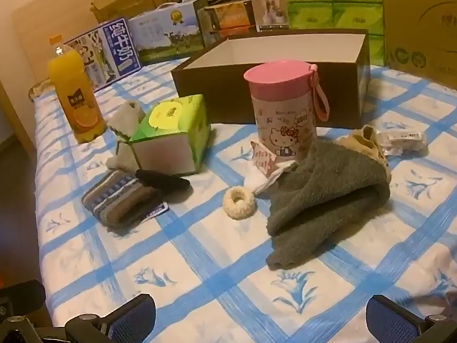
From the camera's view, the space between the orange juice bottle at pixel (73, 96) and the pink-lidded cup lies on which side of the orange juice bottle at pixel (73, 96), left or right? Right.
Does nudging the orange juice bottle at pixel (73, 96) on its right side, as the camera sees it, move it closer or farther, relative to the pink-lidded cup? Farther.
